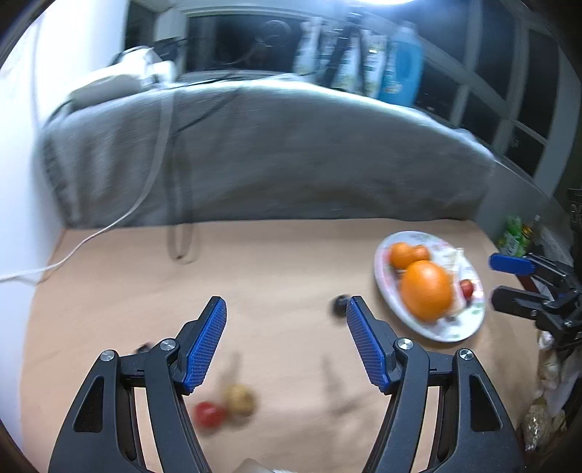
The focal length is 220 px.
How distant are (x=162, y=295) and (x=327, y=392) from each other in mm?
194

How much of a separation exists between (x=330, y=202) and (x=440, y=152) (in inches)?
8.32

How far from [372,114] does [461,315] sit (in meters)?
0.28

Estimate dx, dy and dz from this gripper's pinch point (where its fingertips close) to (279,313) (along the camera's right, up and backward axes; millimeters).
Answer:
(-8, -38, -91)

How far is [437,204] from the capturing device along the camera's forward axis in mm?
363

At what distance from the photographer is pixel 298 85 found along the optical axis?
8.60 inches

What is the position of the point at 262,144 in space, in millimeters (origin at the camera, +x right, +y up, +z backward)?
(-29, 115, -246)

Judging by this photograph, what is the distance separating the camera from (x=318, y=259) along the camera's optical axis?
28.1cm

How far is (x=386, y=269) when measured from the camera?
0.26 m

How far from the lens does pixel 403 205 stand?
1.164 feet

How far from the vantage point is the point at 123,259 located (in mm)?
235

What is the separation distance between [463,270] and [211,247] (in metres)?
0.36

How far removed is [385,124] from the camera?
24.6cm

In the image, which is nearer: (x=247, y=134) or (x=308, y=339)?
(x=308, y=339)

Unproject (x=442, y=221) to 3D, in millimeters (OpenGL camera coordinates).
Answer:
(334, 45, -396)

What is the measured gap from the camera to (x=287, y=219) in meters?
0.34

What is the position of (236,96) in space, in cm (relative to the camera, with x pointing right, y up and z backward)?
(-5.5, 15.6, -20.1)

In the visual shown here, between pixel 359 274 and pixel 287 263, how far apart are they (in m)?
0.09

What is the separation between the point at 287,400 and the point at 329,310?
0.10m

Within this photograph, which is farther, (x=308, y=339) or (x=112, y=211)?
(x=112, y=211)

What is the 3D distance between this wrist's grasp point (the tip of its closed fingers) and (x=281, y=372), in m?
0.09

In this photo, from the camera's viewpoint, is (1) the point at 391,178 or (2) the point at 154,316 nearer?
(2) the point at 154,316

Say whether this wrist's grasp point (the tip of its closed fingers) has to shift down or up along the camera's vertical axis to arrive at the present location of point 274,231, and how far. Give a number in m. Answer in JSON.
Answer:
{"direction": "up", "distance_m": 0.049}

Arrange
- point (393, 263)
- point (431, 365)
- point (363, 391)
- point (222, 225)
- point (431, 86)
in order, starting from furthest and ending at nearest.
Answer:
1. point (431, 86)
2. point (222, 225)
3. point (393, 263)
4. point (363, 391)
5. point (431, 365)

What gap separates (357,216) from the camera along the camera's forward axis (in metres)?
0.36

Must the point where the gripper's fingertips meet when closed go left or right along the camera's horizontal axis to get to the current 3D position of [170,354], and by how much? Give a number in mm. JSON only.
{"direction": "left", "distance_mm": 43}

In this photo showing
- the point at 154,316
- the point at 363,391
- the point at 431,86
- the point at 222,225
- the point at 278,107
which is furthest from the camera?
the point at 431,86
